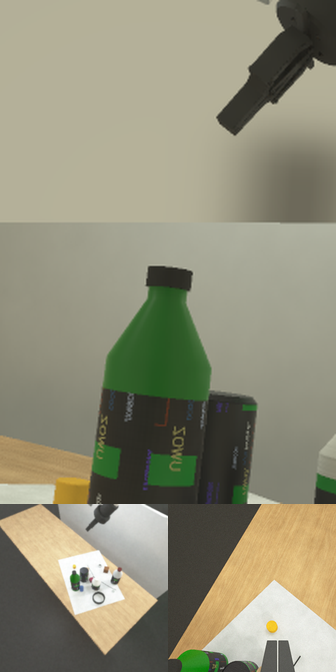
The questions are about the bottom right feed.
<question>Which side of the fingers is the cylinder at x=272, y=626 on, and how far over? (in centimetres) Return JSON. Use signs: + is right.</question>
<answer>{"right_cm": -1.6}</answer>
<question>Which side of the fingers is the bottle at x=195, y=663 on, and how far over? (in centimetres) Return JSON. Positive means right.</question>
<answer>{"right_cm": -16.3}</answer>
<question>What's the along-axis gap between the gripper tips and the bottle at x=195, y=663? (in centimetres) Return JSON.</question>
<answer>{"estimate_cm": 17.0}</answer>
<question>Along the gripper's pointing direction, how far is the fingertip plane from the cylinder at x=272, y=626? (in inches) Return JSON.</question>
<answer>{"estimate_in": 12.8}</answer>
